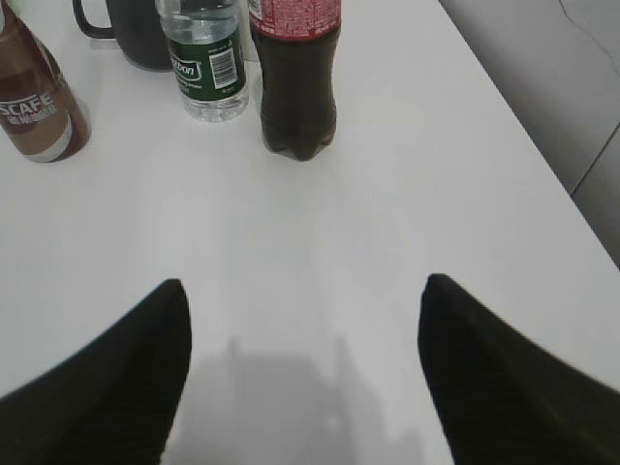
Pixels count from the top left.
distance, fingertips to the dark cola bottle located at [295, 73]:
250 mm
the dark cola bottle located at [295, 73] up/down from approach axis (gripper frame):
up by 25 mm
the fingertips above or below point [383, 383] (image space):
above
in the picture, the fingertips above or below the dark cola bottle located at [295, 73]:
below
